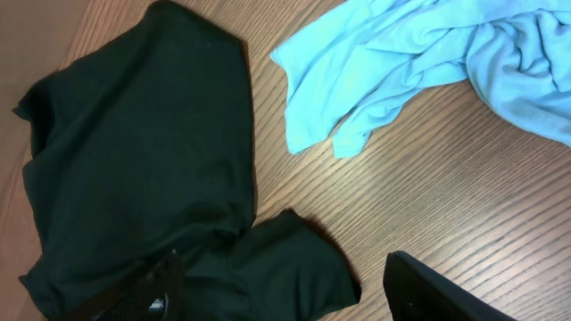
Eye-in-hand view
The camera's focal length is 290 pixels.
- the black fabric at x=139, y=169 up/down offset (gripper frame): down by 12.4 cm
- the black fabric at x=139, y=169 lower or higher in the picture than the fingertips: higher
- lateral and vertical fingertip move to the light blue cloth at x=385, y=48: right by 9.0 cm / up by 5.4 cm
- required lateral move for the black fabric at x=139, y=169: left
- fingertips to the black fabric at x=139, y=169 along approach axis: 31.6 cm
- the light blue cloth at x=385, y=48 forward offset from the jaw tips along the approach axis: 20.2 cm
